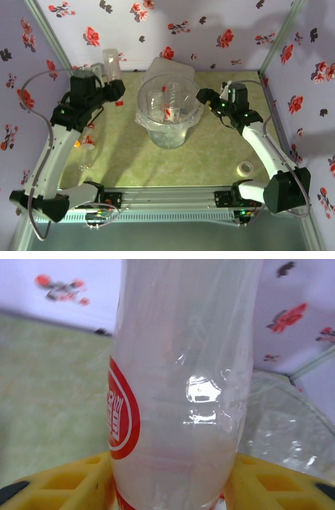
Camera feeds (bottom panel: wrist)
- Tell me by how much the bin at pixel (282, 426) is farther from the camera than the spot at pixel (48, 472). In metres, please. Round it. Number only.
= 0.26
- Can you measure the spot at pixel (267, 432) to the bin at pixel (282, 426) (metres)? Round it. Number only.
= 0.03
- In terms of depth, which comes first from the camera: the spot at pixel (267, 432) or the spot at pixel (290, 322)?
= spot at pixel (267, 432)
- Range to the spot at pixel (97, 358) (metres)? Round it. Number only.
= 0.53
